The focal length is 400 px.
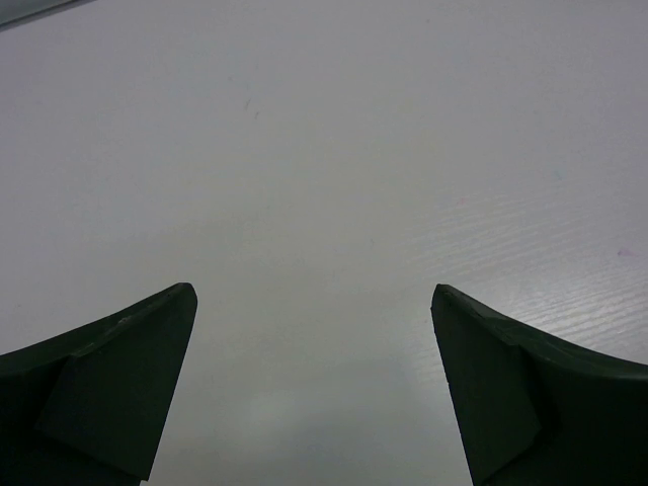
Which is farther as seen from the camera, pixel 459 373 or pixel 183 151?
pixel 183 151

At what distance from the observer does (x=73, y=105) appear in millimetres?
398

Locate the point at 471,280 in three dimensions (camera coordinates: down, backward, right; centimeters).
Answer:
(2.8, -26.6, 9.9)

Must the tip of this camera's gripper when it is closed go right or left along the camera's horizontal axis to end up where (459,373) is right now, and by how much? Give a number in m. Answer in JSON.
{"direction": "right", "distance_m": 0.047}

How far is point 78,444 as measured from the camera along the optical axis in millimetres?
83

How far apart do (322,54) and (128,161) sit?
0.664ft

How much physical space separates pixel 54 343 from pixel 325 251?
0.699ft

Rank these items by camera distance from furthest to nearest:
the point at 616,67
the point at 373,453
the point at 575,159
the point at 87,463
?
the point at 616,67 → the point at 575,159 → the point at 373,453 → the point at 87,463

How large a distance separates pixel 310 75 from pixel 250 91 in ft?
0.19

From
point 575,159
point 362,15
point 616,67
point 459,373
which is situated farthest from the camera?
point 362,15

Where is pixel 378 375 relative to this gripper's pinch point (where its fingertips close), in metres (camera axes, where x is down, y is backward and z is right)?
(0.070, -0.103, 0.041)

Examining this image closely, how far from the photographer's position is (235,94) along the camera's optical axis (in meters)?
0.37

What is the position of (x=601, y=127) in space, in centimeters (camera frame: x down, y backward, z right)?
(-8.2, -29.3, 20.7)

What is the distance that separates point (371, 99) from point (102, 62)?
28.7 centimetres

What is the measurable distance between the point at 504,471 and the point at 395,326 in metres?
0.17

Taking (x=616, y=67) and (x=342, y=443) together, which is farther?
(x=616, y=67)

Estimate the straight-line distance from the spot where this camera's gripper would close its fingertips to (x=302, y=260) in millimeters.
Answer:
145

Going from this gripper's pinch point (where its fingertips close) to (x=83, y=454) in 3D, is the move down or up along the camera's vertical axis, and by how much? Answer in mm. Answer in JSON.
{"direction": "down", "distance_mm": 30}

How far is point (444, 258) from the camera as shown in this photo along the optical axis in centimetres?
27.6

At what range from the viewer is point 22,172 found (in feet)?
1.22

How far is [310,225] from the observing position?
0.30m

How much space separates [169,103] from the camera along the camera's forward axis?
37.8cm

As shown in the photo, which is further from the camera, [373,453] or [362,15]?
[362,15]

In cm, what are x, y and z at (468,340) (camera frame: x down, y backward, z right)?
(2.9, -11.2, 4.1)

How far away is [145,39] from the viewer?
420mm

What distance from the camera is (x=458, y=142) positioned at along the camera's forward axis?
1.019 ft

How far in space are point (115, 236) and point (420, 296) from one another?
0.25 meters
